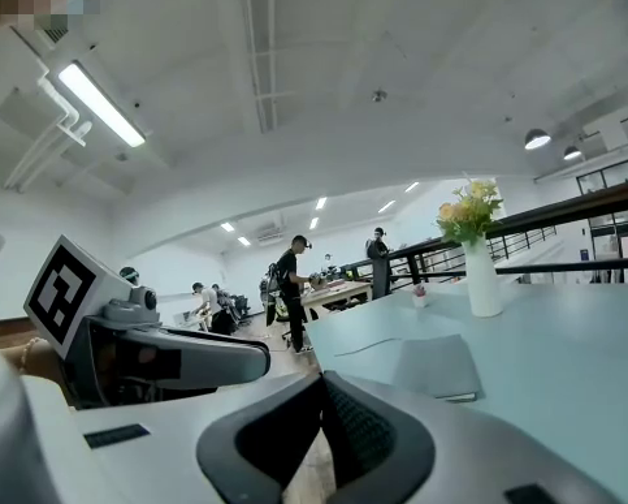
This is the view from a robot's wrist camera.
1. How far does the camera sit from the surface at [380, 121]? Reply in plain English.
Maybe 310 cm.
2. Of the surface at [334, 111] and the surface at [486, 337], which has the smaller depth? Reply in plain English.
the surface at [486, 337]
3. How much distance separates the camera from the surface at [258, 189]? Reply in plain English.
It's about 294 cm away.
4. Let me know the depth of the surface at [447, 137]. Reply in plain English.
The camera is 318 cm from the surface at [447, 137].
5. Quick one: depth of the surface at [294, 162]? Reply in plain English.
299 cm from the camera.
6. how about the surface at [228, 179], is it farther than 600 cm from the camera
no
